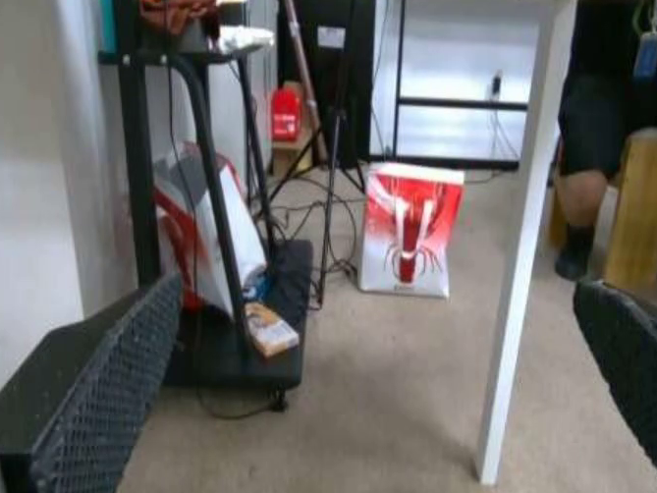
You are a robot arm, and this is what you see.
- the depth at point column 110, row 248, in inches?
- Looks like 41.4 in.
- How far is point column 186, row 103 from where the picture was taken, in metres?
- 1.315 m.
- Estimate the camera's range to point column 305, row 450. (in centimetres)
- 97.7 cm.
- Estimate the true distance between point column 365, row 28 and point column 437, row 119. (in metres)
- 0.582 m
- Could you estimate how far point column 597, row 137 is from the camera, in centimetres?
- Point column 597, row 137 sits about 147.7 cm away.
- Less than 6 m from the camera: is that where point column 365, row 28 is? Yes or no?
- yes
